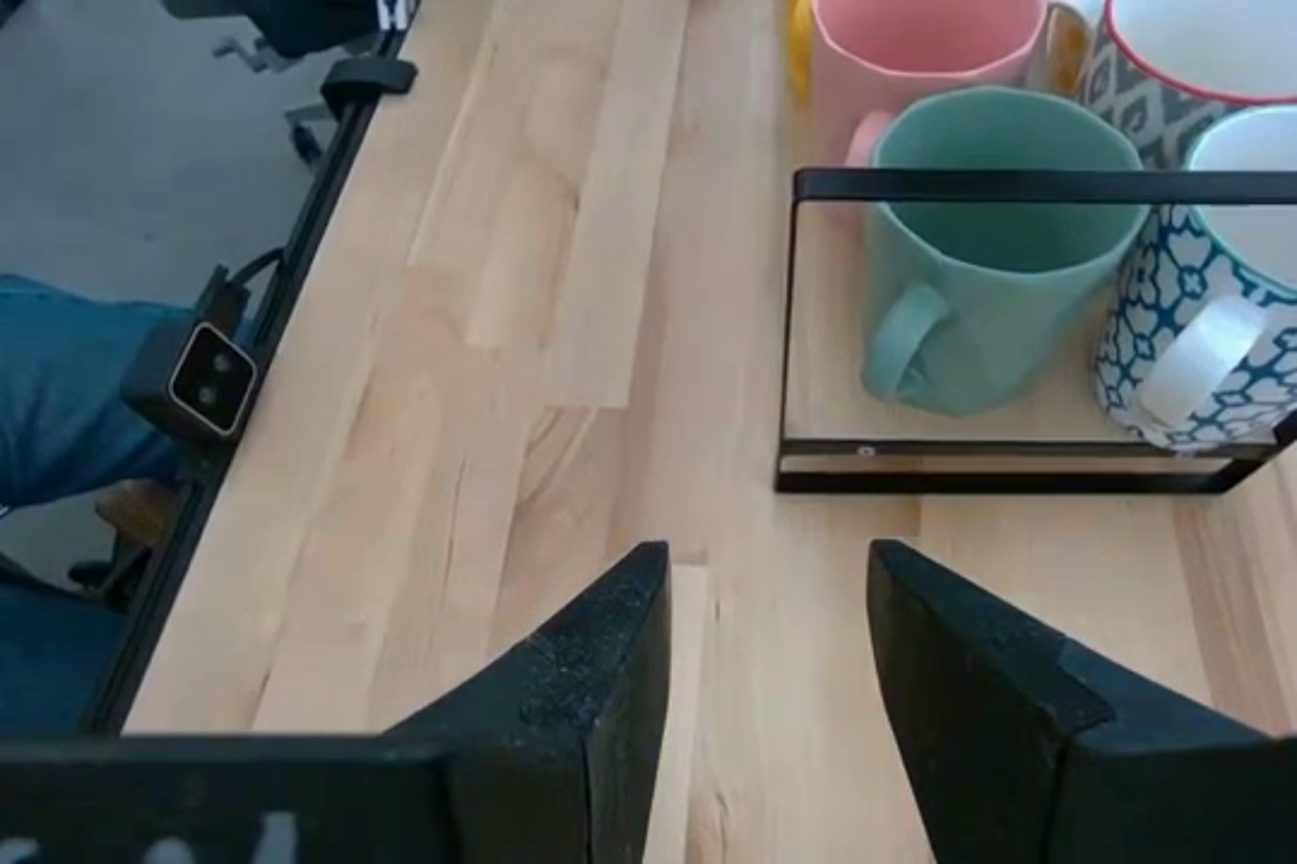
1. Because of the handle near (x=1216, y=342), which side of the frame is the safe lane, right or left?
Left
2. Would tapping the blue-patterned white mug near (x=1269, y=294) from the right move it closer to the middle of the image?
Yes
